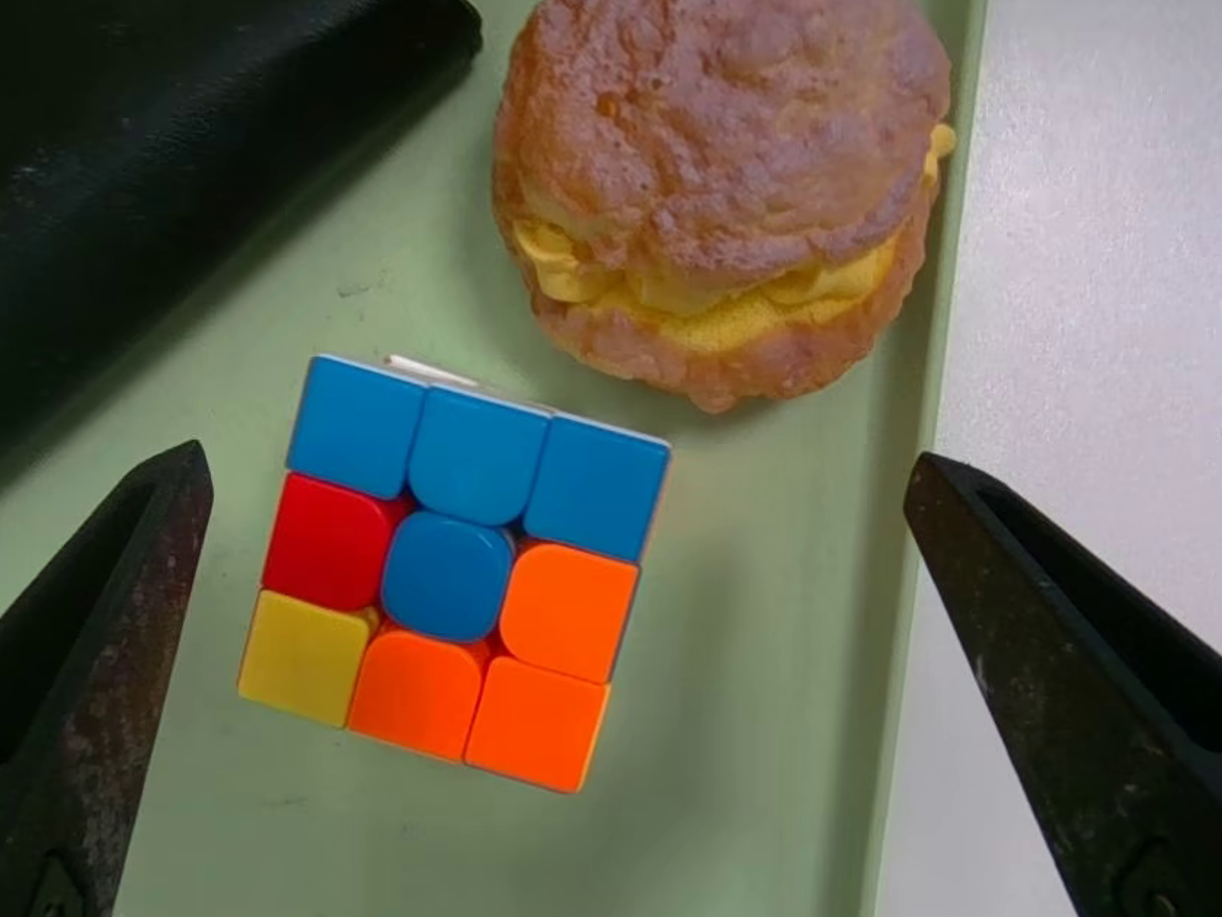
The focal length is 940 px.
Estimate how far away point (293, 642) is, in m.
0.144
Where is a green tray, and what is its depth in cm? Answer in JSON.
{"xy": [726, 853], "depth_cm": 19.7}
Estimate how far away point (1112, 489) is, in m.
0.181
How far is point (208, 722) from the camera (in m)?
0.208
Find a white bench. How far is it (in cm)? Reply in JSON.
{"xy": [1164, 344], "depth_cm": 17.7}
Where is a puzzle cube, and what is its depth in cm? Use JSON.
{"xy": [454, 568], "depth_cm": 14.1}
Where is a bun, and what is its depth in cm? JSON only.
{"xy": [722, 182], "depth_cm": 12.9}
